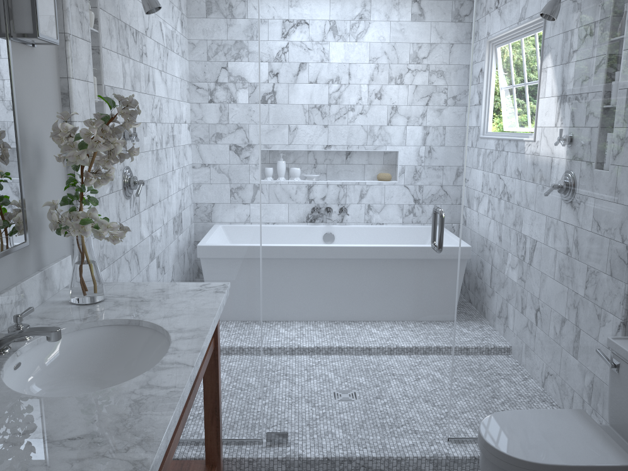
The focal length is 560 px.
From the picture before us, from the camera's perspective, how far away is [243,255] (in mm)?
5461

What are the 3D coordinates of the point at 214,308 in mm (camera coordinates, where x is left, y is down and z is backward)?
(339, 249, -1905)

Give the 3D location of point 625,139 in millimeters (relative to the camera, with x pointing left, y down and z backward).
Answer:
(-2757, -855, -4959)

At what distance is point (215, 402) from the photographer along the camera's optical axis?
2166 millimetres

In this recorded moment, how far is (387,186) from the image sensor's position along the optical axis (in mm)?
6301

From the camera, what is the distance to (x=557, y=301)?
16.0ft

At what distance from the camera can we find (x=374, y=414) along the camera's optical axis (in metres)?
4.20

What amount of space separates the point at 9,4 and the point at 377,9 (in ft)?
19.0

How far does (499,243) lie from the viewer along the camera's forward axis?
556 centimetres

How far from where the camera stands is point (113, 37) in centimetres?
551

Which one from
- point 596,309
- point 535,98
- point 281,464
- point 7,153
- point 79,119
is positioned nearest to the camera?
point 7,153

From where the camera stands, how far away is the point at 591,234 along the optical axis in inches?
190

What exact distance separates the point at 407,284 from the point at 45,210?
391 cm

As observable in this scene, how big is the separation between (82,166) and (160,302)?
20.7 inches

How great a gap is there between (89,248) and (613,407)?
197cm

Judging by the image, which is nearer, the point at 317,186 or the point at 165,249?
the point at 165,249

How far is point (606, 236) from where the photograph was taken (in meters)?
4.76

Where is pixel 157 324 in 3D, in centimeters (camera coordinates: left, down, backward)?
(49, 28, -175)

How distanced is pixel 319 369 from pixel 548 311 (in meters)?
2.07

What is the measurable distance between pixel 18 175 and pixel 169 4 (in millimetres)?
5400

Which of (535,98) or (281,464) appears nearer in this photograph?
(281,464)

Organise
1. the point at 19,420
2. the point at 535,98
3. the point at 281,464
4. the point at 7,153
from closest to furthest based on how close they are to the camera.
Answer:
the point at 19,420, the point at 7,153, the point at 281,464, the point at 535,98

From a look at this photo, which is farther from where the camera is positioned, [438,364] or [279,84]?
[279,84]
